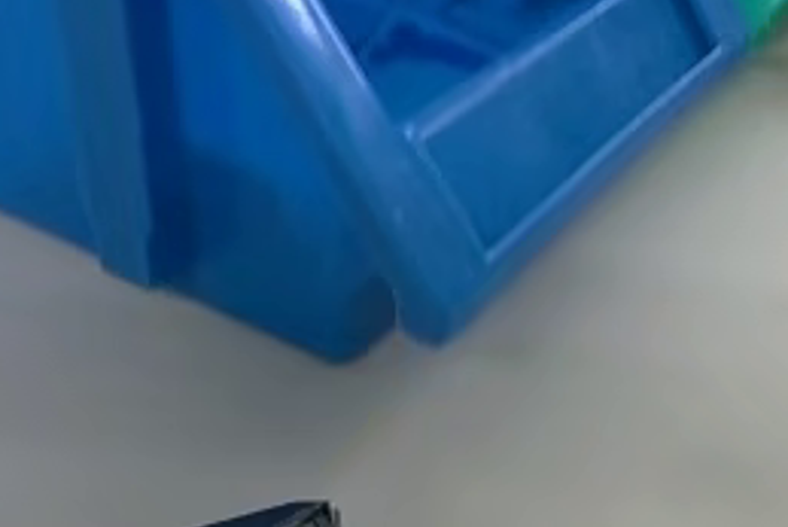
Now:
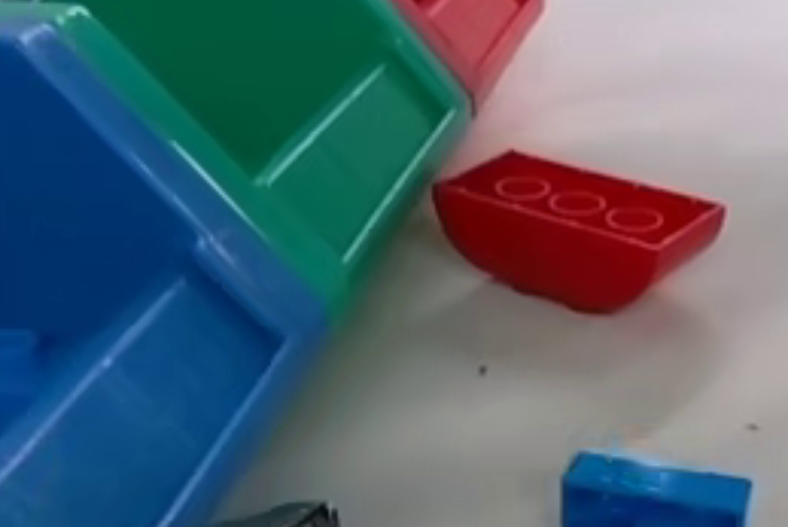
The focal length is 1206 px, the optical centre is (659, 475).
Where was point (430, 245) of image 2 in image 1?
out of view
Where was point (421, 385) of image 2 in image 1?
out of view
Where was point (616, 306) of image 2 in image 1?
out of view
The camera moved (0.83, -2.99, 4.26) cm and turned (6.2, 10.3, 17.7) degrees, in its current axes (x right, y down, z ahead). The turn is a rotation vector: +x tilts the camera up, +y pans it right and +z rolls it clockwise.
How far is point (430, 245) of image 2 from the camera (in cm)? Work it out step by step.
In image 1: out of view, so can't triangulate
Depth by eye ≈ 31.3 cm
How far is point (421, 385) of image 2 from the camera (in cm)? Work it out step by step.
In image 1: out of view, so can't triangulate
Depth by eye ≈ 25.8 cm
